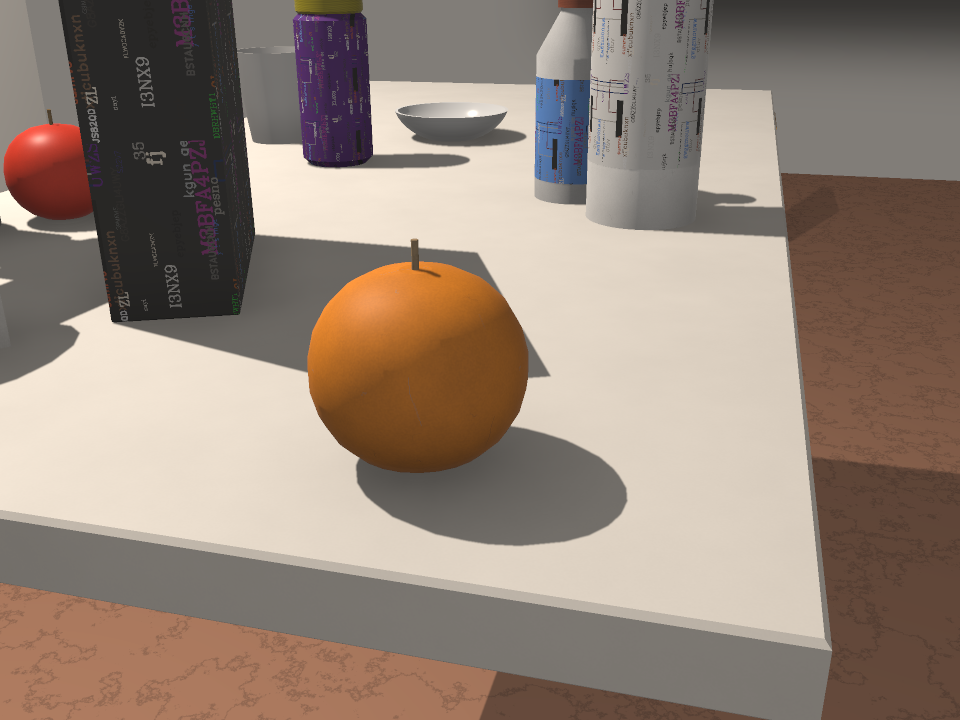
So which is further, the bottle at pixel (564, 106) or the bowl at pixel (451, 126)?
Options: the bowl | the bottle
Answer: the bowl
Find the depth of the jar at pixel (333, 82).
Options: 0.802 meters | 0.432 meters | 1.487 meters
Answer: 0.802 meters
What's the as-the-crow-flies distance from the jar at pixel (333, 82) to the cup at pixel (270, 94)?
Options: 0.142 meters | 0.034 meters | 0.069 meters
Answer: 0.142 meters
Distance of the cup at pixel (270, 94) from the lens?
Options: 0.918 meters | 0.218 meters | 0.106 meters | 0.448 meters
Answer: 0.918 meters
